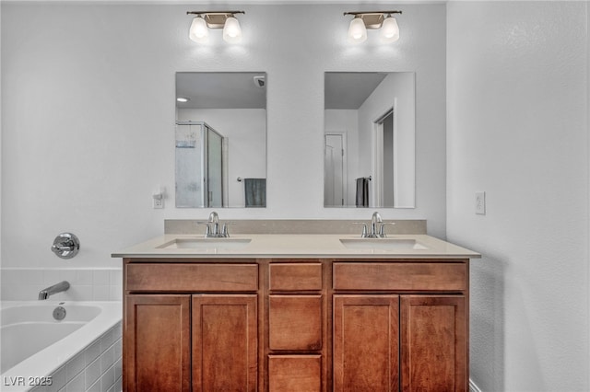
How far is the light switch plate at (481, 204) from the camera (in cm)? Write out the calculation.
Endpoints: (480, 191), (480, 215)
Real size ~ 12.1 cm
Apparent size = 215 - 191 = 24 px
Focal length ~ 330 px
Depth = focal length * real size / apparent size = 330 * 12.1 / 24 = 166.4 cm
